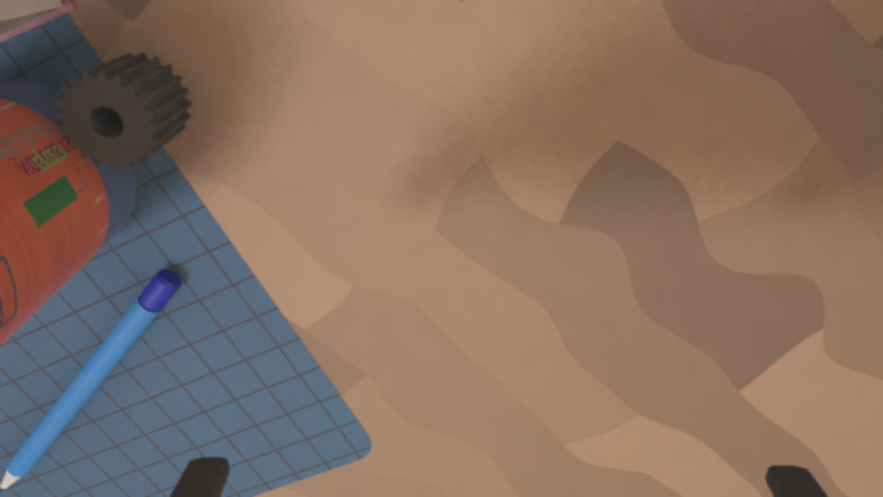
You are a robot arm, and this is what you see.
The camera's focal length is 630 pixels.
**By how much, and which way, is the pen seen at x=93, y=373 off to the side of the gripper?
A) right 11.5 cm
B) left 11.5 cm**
B)

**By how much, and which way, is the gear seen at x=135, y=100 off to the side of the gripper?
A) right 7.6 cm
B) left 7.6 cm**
B)

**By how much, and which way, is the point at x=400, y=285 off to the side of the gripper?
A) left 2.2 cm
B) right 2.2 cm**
A)

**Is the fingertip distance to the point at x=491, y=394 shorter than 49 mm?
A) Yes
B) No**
B)

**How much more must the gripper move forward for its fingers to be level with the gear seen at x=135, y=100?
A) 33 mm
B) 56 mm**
B)

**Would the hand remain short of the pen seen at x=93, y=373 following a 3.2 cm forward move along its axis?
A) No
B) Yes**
B)

